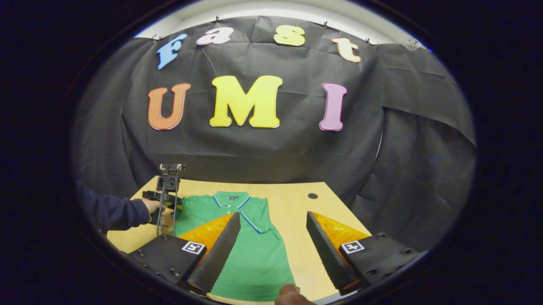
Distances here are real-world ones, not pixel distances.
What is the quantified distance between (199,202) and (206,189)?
13.1cm

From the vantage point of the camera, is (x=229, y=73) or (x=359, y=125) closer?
(x=229, y=73)

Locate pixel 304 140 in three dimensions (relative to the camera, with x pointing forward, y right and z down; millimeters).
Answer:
(697, 168, -93)

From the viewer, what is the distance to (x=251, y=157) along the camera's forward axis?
0.70m

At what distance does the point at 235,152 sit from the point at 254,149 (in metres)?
0.10

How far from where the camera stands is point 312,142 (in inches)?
27.79

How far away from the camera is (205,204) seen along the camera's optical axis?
0.52 metres

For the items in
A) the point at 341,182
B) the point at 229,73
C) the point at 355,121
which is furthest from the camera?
the point at 341,182

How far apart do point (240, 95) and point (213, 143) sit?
1.014 ft

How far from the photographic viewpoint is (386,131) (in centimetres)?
64.6

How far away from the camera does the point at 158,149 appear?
1.951 feet

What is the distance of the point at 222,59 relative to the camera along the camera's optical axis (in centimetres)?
50.5

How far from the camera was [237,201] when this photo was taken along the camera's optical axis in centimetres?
58.8

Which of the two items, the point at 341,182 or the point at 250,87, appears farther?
the point at 341,182

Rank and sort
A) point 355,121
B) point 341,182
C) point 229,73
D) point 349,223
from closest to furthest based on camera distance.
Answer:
point 349,223, point 229,73, point 355,121, point 341,182

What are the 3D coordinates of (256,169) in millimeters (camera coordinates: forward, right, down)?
(737, -89, 82)

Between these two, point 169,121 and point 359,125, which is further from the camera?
point 359,125

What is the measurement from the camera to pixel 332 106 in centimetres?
62.9

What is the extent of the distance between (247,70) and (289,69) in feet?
0.71

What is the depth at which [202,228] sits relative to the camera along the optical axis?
0.312 feet

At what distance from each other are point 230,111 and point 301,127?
14.44 inches

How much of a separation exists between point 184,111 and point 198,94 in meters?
0.13

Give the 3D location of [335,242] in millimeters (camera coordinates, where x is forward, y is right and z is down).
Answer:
(74, 48, 74)
